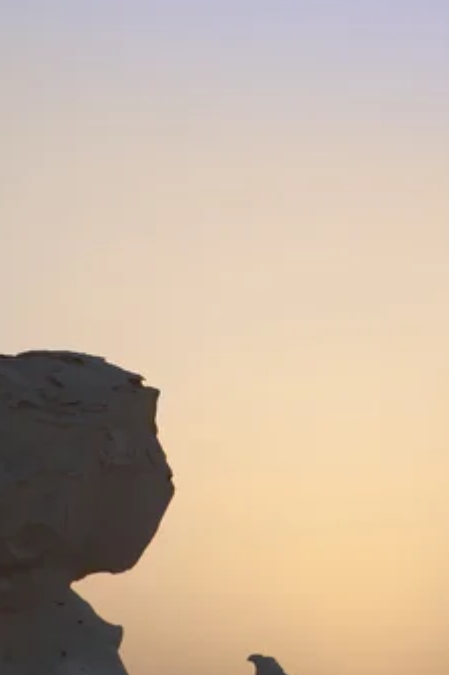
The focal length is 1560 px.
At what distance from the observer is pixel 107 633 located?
16083mm

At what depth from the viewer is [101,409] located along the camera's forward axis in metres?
15.5

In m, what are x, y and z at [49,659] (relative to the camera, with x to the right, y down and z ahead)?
(-1.75, 3.21, 15.71)

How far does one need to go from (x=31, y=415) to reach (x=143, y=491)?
4.87ft

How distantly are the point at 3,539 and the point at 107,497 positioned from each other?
113cm

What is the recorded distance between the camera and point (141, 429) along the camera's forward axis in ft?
52.1

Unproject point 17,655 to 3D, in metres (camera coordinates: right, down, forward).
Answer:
(-2.08, 3.19, 15.80)

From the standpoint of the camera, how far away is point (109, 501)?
1564 cm

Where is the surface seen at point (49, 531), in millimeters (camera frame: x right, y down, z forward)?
(-1707, 1889, 15269)

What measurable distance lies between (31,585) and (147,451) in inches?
69.2

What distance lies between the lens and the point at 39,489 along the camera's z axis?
1513cm

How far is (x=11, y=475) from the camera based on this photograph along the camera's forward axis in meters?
15.0

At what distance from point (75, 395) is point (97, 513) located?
1197 millimetres

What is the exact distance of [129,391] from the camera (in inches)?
623

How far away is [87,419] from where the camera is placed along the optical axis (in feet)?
50.6

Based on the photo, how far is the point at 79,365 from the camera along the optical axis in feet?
51.8

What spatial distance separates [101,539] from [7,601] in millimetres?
1123

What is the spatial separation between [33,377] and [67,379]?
1.13 feet
